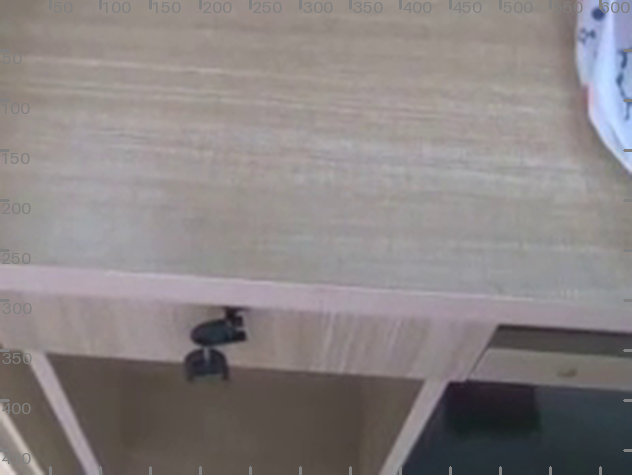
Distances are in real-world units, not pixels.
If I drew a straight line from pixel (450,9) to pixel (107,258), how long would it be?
They're about 25.4 cm apart.

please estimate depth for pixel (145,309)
Roughly 48.7 cm from the viewpoint.

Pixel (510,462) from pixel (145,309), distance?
Around 76.8 cm.

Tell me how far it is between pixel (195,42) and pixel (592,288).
roughly 24.7 cm

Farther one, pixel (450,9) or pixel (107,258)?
Pixel (450,9) is more distant.

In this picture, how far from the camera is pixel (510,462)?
114.2 cm from the camera.

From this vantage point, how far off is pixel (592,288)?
Approximately 45.1 cm.

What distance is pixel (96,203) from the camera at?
Pixel (96,203) sits about 44.5 cm away.

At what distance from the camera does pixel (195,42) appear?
I'd estimate 50.5 cm.

